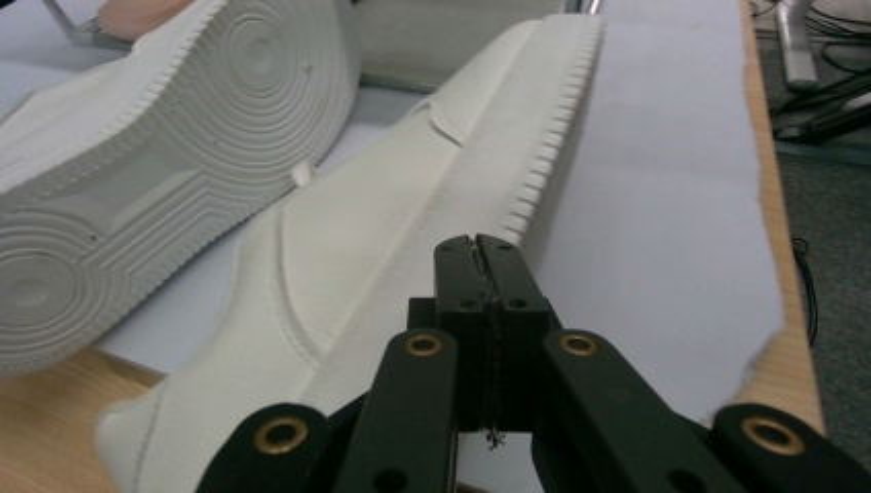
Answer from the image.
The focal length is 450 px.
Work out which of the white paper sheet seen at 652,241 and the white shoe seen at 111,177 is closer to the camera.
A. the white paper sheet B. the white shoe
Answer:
B
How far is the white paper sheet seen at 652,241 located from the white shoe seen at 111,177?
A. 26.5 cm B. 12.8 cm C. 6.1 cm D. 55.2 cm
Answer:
A
